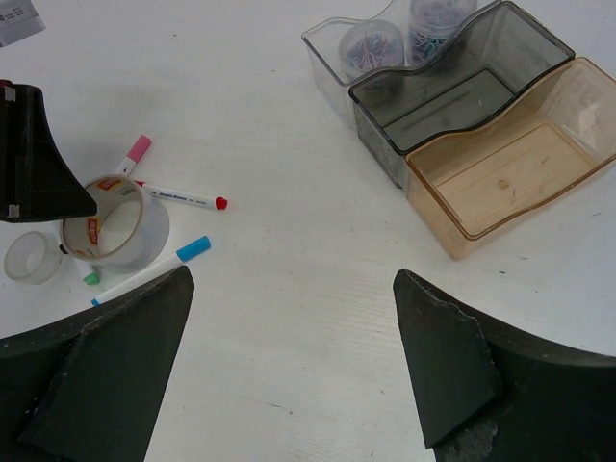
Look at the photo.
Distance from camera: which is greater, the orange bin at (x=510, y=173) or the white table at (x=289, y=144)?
the white table
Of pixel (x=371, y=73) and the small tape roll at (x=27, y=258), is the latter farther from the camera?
yes
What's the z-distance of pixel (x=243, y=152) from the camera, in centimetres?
~38.8 cm
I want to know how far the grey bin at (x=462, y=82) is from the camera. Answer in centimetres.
~37.0 cm
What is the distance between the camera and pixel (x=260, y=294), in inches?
~13.1 in
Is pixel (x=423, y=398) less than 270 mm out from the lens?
yes
